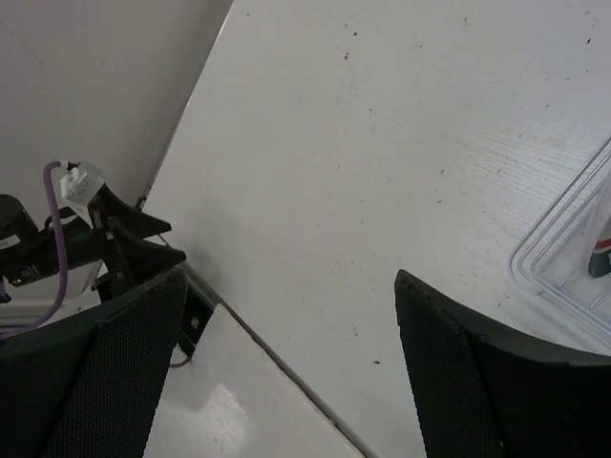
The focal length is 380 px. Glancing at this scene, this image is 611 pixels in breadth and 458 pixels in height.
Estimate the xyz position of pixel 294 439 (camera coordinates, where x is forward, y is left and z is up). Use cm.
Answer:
(52.2, 1.6, -28.8)

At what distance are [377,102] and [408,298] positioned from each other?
46.2 cm

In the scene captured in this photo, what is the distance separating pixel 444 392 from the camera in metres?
0.095

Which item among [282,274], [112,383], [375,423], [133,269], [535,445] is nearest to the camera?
[535,445]

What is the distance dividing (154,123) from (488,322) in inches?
36.03

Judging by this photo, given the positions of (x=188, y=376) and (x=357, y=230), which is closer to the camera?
(x=357, y=230)

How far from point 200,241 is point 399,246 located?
39.8 cm

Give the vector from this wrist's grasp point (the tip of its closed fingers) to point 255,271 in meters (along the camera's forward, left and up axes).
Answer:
(0.470, 0.077, -0.044)

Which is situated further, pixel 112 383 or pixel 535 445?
pixel 112 383

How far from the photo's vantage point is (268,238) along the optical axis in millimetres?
613

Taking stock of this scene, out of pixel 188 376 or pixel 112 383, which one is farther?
pixel 188 376

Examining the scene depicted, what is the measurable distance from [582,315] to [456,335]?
36.6cm

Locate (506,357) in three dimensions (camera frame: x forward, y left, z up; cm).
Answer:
(6.6, -3.6, -2.2)

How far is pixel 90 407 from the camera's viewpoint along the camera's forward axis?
8.2cm

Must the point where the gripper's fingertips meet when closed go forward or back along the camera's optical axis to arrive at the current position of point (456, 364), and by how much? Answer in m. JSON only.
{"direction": "back", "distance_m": 0.062}

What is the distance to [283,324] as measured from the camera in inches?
22.43

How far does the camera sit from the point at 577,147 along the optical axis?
1.266ft

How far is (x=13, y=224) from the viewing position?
0.411 m

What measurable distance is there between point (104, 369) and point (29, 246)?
1.459 feet

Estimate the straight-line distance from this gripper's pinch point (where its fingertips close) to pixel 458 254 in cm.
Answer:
34.4

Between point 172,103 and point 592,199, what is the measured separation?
32.60 inches

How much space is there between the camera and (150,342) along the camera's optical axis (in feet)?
0.371

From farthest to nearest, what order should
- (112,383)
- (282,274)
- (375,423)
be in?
(282,274) > (375,423) > (112,383)

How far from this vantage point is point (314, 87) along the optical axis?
23.91 inches

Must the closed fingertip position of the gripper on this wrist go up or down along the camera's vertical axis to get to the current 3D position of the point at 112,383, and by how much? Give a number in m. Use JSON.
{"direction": "down", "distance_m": 0.020}

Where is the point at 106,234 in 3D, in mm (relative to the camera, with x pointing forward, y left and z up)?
(478, 257, 1)

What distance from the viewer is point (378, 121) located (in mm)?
529
